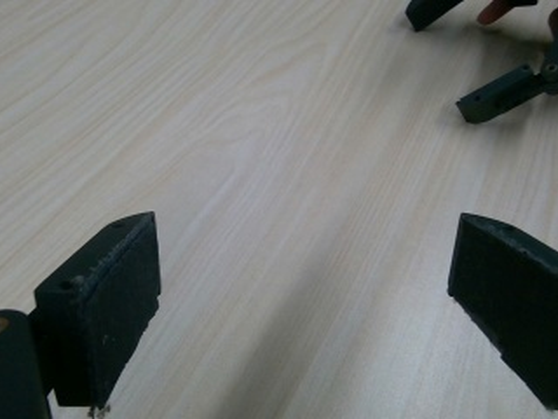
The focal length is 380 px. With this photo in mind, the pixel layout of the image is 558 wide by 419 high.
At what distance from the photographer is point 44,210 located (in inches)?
7.37

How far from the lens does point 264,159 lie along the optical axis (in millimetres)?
214

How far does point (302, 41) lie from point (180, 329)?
0.213 m

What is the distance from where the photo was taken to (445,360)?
0.167 metres

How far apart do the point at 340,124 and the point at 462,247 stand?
154 mm

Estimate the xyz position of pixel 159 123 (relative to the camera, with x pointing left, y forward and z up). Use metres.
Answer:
(0.070, 0.222, 0.051)

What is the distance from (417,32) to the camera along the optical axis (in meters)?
0.289

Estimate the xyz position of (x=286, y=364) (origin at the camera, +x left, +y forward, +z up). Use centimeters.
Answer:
(-0.3, 16.1, -6.6)

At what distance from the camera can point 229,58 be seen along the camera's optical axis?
0.840 ft

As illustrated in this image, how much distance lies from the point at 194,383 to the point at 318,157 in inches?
5.22

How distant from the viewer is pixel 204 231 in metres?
0.189

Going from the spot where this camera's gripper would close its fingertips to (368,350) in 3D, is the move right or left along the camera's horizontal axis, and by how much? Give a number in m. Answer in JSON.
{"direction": "right", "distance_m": 0.032}

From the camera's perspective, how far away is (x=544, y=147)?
0.236 m

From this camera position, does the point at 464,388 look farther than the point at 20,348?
Yes

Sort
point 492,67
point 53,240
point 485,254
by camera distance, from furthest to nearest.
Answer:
point 492,67
point 53,240
point 485,254

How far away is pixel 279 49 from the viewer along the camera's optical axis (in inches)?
10.45

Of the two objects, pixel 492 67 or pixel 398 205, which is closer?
pixel 398 205

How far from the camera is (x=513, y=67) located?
0.898 feet

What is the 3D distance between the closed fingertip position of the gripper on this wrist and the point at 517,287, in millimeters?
55

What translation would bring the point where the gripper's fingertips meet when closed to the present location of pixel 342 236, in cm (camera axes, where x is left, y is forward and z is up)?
(-2.5, 8.0, -0.6)

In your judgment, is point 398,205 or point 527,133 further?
point 527,133

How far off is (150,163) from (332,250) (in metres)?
0.109

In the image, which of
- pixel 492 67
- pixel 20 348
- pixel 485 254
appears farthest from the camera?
pixel 492 67

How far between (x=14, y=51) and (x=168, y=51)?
0.100m

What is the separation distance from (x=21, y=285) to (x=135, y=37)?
18.0cm

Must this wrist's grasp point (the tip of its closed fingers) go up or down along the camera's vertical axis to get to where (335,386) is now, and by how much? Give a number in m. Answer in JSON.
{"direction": "down", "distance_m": 0.066}

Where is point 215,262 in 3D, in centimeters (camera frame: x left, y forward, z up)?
(3.1, 18.1, -2.6)
